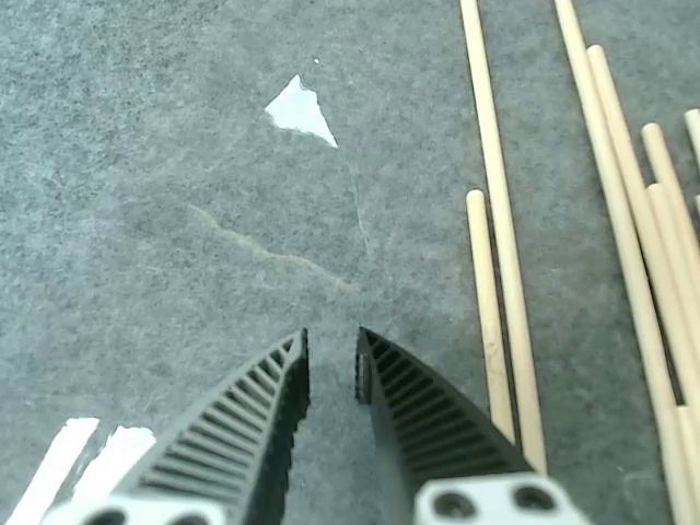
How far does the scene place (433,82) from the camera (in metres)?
0.173

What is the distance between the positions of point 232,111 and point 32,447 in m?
0.123

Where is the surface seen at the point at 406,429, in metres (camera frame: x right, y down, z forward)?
(0.011, 0.031, 0.093)

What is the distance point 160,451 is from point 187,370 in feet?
0.211

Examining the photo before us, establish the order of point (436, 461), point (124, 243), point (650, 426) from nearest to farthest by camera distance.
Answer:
point (436, 461), point (650, 426), point (124, 243)

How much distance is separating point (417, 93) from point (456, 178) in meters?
0.035

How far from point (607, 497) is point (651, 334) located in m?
0.048

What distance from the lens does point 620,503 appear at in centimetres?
13.5

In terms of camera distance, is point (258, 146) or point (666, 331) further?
point (258, 146)

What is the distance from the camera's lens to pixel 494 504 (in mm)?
72

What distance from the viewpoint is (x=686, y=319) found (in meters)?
0.145

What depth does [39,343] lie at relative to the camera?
0.501ft

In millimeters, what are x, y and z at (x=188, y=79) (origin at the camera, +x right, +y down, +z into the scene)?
(-57, -66, 177)

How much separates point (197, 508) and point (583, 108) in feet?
0.542

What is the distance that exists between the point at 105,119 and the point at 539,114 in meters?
0.150

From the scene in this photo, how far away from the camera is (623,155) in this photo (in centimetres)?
16.1

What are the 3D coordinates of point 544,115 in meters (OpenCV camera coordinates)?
(0.066, -0.050, 0.168)

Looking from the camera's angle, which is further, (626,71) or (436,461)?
(626,71)

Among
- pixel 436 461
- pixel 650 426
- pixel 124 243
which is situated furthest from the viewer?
pixel 124 243

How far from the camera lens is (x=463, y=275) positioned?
0.506ft

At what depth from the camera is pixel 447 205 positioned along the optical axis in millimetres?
161

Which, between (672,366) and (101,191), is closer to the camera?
(672,366)

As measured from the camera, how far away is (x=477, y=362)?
147 millimetres
